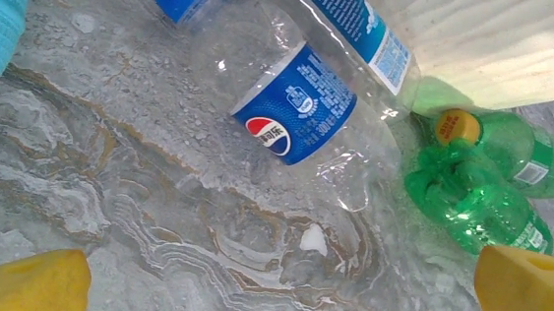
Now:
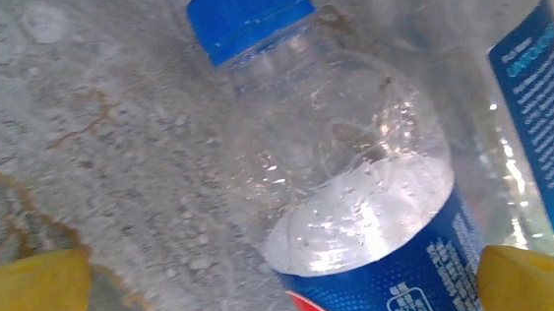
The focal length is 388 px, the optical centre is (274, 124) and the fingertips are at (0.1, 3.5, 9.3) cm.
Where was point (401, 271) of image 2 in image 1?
[288, 80]
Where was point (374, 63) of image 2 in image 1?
out of view
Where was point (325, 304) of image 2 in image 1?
[262, 113]
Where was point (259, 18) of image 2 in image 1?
out of view
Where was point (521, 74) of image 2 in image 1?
out of view
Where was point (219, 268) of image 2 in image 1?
[212, 137]
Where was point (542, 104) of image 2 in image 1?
[335, 2]
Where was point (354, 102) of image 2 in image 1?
[246, 18]
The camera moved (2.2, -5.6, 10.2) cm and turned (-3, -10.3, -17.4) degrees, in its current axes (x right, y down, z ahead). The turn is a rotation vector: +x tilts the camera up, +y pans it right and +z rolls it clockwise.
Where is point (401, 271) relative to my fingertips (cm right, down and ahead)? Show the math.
In image 1: (288, 80)
Lens distortion: small
Without the rotation = (288, 80) rotated by (3, 10.3, 17.4) degrees = (375, 75)
Disparity in y = 75 - 271 = -196 px
Pixels from centre = 75 - 124 = -49 px
Depth = (focal length * move down - pixels from centre * move ahead) / disparity = (388 * (-5.6) - (-49) * 10.2) / (-196) = (-2172.8 - (-499.8)) / (-196) = -1673 / (-196) = 8.5 cm
Right of the camera = (x - centre x) * depth / focal length = (401 - 274) * 8.5 / 388 = 2.8 cm
Down from the camera = (y - centre y) * depth / focal length = (271 - 124) * 8.5 / 388 = 3.2 cm
From the fingertips = (right, down, depth) - fingertips = (2.8, 3.2, 8.5) - (0.1, 3.5, 9.3) = (2.7, -0.3, -0.8) cm
Between the fingers? maybe
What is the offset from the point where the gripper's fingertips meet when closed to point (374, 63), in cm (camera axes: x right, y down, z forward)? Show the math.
In image 1: out of view, so can't triangulate
Depth by eye: about 10.2 cm
Right of the camera = (x - centre x) * depth / focal length = (374 - 274) * 10.2 / 388 = 2.6 cm
Down from the camera = (y - centre y) * depth / focal length = (63 - 124) * 10.2 / 388 = -1.6 cm
From the fingertips = (right, down, depth) - fingertips = (2.6, -1.6, 10.2) - (0.1, 3.5, 9.3) = (2.5, -5.1, 0.9) cm
Between the fingers? no
